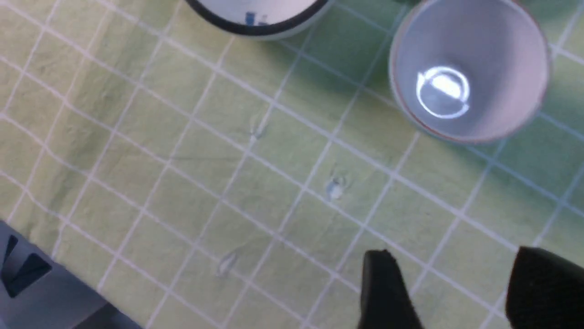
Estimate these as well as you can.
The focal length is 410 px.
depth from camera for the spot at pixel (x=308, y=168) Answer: 11.5 inches
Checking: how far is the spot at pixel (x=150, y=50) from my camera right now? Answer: 12.3 inches
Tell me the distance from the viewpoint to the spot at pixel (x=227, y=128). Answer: 11.9 inches
